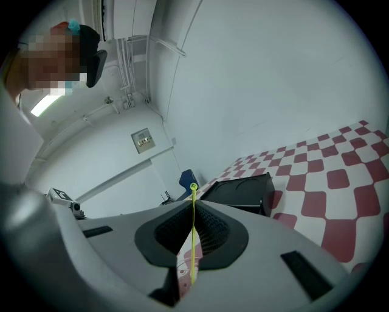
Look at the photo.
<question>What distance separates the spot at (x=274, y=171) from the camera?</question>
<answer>34.5 cm</answer>
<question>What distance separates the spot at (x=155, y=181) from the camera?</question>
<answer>217.8 cm</answer>
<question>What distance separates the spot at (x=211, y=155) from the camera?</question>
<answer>127.7 cm</answer>
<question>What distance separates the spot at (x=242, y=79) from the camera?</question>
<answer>49.1 cm</answer>
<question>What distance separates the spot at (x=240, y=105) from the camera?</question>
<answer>61.8 cm</answer>
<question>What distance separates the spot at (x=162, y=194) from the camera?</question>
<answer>218.7 cm</answer>
